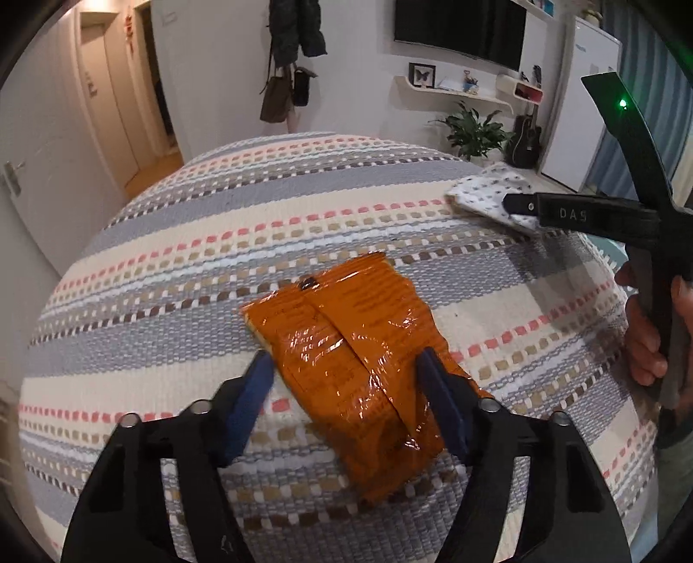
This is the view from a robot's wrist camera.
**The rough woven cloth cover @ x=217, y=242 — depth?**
18.6 cm

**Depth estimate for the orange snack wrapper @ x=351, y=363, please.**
11.8 cm

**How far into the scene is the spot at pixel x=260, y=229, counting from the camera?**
19.4 cm

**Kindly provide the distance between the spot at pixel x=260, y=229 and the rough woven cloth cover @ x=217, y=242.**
3.6 cm

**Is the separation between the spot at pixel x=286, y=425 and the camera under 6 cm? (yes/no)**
no

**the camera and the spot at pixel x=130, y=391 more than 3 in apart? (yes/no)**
yes

